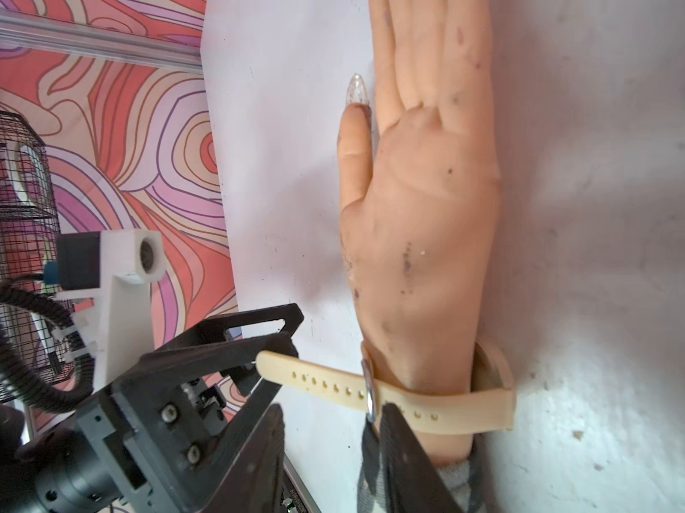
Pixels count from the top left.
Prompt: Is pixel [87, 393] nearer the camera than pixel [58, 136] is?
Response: Yep

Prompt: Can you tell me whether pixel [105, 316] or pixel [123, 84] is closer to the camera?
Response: Pixel [105, 316]

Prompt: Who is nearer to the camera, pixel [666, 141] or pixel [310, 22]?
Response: Pixel [666, 141]

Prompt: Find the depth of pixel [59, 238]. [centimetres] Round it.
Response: 16 cm

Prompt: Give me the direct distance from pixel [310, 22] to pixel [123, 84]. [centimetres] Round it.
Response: 56 cm

